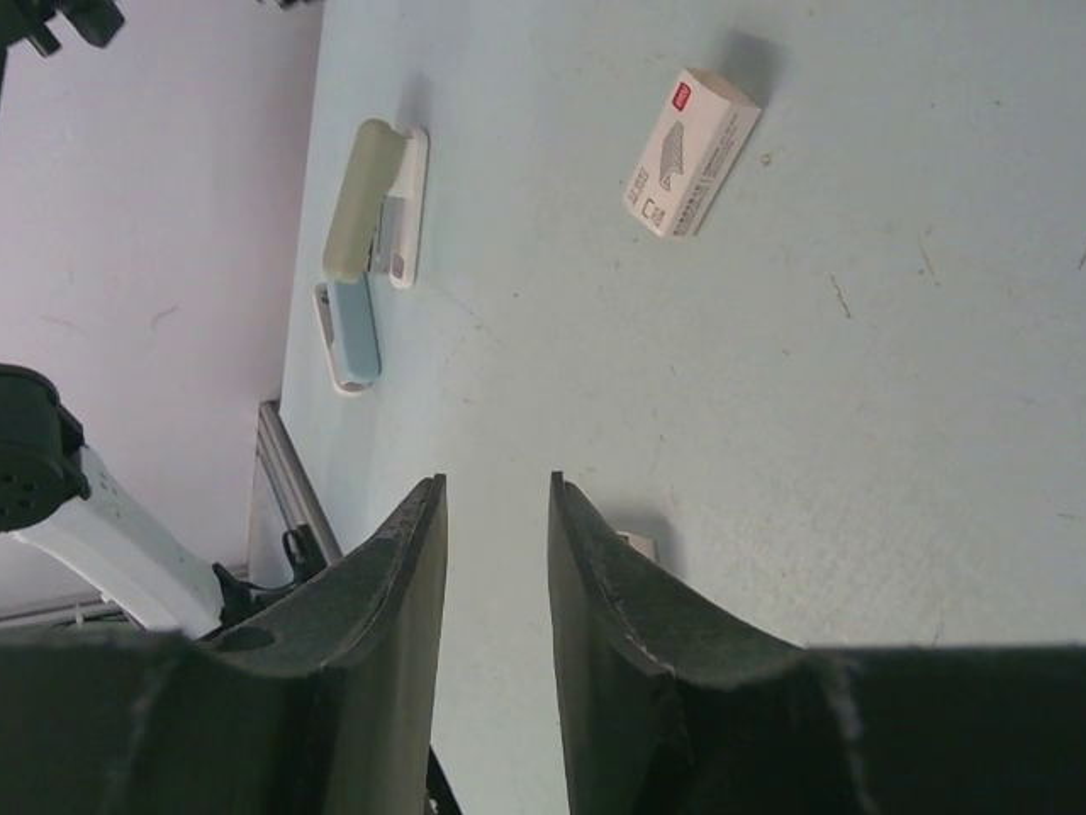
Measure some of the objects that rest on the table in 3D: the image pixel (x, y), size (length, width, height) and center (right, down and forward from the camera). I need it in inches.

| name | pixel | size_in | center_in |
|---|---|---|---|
| small white box | [705, 123] | [2.1, 1.1, 0.8] | [2.2, -3.6, 10.7] |

